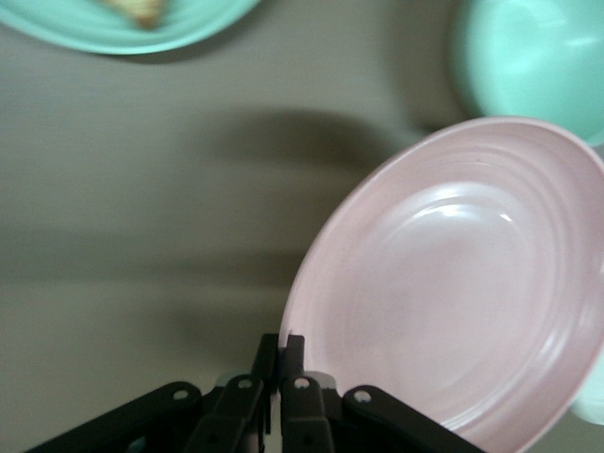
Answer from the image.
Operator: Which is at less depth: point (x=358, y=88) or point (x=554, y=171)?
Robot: Point (x=554, y=171)
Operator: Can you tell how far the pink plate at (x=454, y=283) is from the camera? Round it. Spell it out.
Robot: Twenty centimetres
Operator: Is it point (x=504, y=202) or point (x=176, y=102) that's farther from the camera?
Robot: Point (x=176, y=102)
